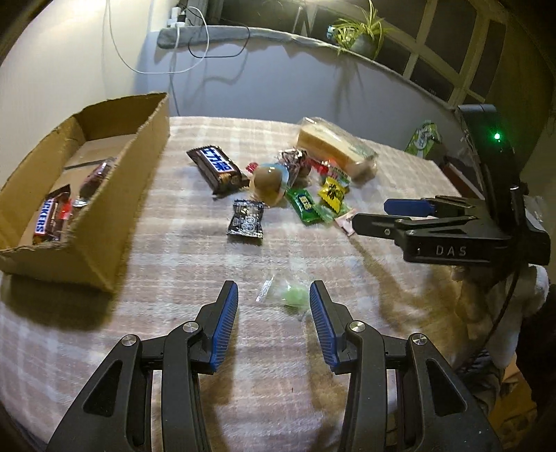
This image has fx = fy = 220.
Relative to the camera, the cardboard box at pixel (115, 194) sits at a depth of 11 centimetres.
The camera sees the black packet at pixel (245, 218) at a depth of 17 centimetres.
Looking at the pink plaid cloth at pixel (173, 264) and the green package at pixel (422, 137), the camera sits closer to the pink plaid cloth.
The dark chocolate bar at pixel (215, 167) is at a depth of 20 centimetres.
